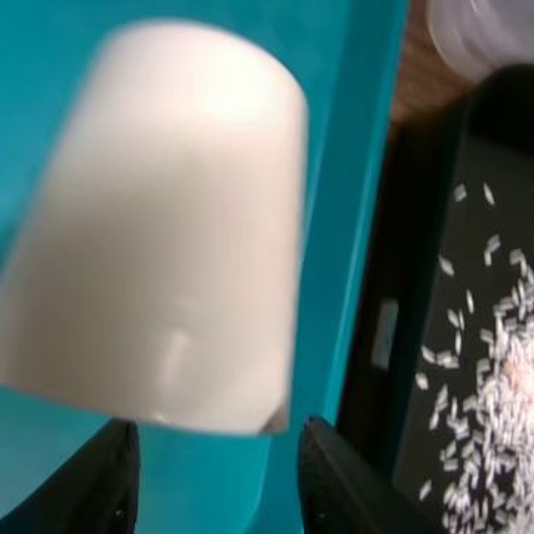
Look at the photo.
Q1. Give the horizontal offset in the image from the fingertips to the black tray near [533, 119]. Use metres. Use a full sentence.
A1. The TCP must translate sideways to align with the black tray, by 0.116 m right.

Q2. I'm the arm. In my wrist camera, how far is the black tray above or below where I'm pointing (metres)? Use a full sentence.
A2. In end-effector coordinates, the vertical delta from the gripper's pointing axis to the black tray is 0.047 m up.

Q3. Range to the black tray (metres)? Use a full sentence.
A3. The camera sees the black tray at a depth of 0.176 m.

